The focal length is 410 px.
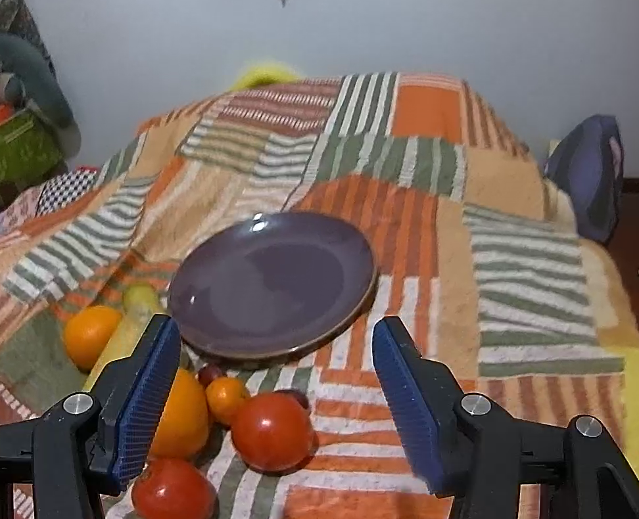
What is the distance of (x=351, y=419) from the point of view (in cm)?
26.0

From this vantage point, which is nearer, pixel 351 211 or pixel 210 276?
pixel 210 276

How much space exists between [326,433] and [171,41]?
1.430 metres

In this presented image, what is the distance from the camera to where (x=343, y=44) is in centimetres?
122.7

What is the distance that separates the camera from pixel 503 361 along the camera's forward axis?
0.921 feet

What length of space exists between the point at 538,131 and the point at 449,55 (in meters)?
0.466

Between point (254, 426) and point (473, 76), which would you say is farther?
point (473, 76)

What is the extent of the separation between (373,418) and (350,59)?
126.7 centimetres

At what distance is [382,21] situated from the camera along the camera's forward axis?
45.82 inches

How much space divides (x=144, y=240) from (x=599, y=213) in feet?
4.506

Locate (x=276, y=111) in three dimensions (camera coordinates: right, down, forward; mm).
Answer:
(-69, -245, 641)

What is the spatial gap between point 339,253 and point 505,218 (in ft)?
0.790

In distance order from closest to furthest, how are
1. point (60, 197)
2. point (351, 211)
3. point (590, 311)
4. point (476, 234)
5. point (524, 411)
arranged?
point (524, 411)
point (590, 311)
point (476, 234)
point (351, 211)
point (60, 197)

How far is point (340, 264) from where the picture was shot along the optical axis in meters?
0.374

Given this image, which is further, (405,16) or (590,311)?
(405,16)

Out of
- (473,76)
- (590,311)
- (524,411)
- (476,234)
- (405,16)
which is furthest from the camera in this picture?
(473,76)

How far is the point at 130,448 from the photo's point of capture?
66 mm

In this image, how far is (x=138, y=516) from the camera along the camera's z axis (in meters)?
0.195

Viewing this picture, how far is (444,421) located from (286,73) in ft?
4.585

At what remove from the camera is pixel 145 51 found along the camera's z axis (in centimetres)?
126.0

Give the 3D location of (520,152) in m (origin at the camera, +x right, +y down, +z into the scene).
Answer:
(0.320, -0.160, 0.567)

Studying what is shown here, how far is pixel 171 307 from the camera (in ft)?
1.151

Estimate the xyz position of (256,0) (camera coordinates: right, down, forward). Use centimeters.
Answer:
(-19.0, -85.9, 114.3)
